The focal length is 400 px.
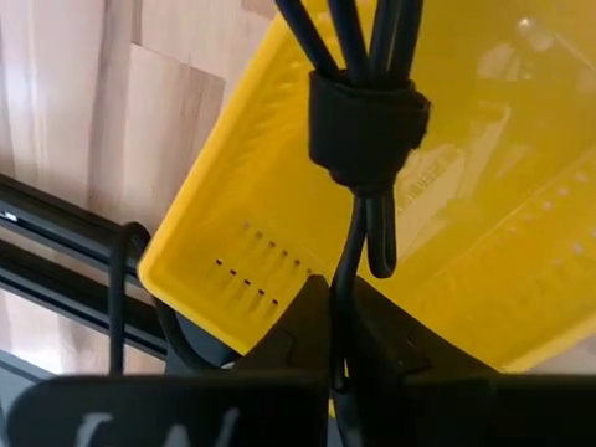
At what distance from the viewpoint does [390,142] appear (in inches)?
2.72

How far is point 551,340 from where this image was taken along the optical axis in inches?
4.30

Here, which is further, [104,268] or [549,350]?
[104,268]

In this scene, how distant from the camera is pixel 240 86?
0.098m

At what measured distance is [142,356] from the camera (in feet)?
0.851

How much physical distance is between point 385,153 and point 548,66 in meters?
0.104

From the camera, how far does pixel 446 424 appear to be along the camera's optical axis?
0.152 ft

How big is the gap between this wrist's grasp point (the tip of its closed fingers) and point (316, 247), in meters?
0.075

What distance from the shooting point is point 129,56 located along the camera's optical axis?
17.8cm

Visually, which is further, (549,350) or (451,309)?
(451,309)

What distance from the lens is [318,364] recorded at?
6.2cm

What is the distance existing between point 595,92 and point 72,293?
27.6cm

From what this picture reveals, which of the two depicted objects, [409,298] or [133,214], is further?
[133,214]

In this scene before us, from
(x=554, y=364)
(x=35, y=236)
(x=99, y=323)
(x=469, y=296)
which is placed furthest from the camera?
(x=99, y=323)

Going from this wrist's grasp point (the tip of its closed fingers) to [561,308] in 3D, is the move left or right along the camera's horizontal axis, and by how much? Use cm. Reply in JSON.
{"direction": "right", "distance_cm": 6.4}

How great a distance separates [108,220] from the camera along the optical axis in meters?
0.228

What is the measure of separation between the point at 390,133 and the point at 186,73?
13.5 centimetres

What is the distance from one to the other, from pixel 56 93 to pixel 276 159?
0.395ft

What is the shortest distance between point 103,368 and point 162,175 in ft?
0.570

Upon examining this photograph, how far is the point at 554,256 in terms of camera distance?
0.408ft

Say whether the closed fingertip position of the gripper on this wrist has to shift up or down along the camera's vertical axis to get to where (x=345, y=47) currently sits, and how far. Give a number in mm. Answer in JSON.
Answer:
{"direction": "up", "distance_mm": 50}

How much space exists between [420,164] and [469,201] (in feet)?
0.083

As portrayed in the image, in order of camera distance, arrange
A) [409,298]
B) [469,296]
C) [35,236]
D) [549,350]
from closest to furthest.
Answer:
[549,350]
[469,296]
[409,298]
[35,236]

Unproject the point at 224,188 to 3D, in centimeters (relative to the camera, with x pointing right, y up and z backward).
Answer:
(-2.5, 1.2, -13.6)

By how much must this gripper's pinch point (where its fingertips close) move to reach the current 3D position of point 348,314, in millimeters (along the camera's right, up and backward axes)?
(0, 0, 20)

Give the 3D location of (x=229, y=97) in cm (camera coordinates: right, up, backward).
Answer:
(-3.0, 5.5, -17.6)

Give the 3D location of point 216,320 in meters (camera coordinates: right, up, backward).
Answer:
(-0.029, -0.035, -0.143)
